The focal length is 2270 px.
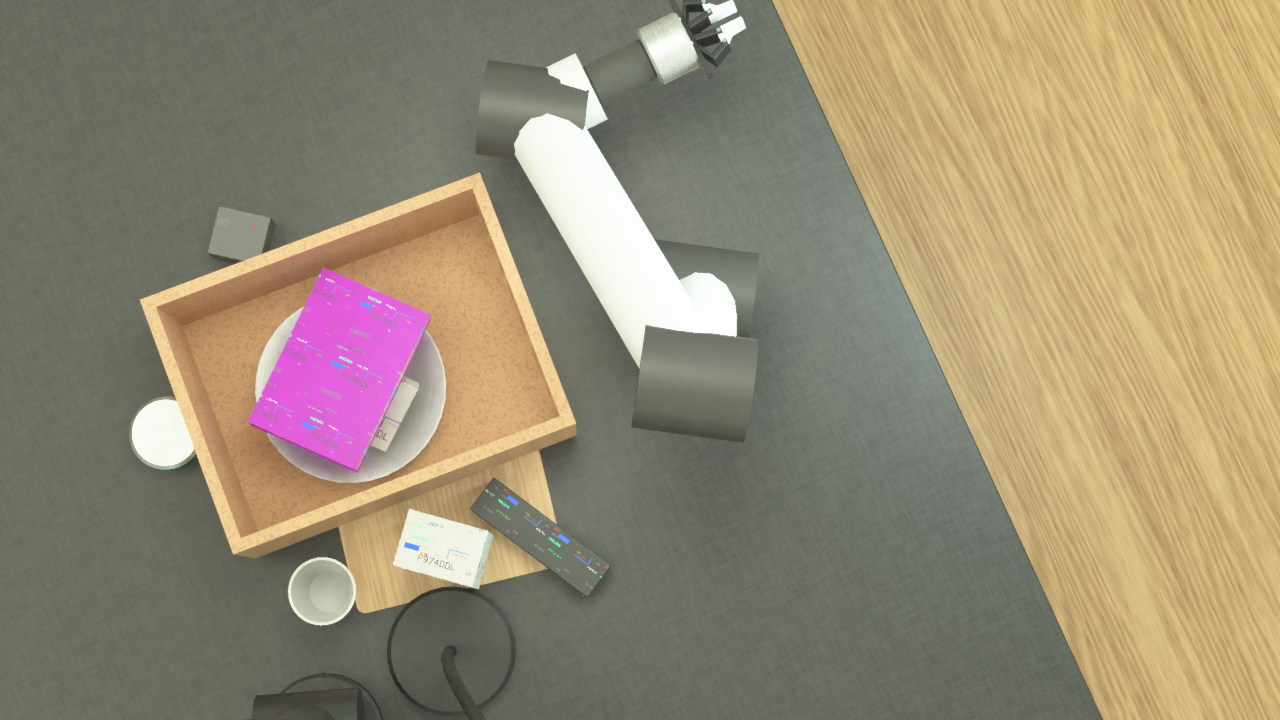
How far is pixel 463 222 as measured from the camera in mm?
2691

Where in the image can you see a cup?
(322, 591)

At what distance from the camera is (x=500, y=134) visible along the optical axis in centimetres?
245.6

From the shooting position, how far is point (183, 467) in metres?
2.642

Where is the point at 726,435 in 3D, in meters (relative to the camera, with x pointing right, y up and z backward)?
(0.087, -0.076, -2.282)

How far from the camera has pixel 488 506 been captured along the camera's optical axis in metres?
2.618

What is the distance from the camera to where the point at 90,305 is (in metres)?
2.672

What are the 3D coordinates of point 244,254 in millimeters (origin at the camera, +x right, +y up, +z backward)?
(-459, 123, -2639)

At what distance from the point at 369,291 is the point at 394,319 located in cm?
4.4

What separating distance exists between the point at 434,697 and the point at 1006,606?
0.675 metres

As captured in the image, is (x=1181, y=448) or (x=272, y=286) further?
(x=1181, y=448)

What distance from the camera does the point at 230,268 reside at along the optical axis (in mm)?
2510

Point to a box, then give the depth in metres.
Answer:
(443, 549), 2.487 metres

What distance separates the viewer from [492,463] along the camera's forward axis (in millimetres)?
2604

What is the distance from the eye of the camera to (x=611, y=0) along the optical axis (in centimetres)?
272.9

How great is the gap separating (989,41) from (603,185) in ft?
4.743

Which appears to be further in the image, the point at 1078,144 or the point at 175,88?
the point at 1078,144

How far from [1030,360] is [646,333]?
1.472 meters

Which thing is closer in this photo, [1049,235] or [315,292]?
[315,292]
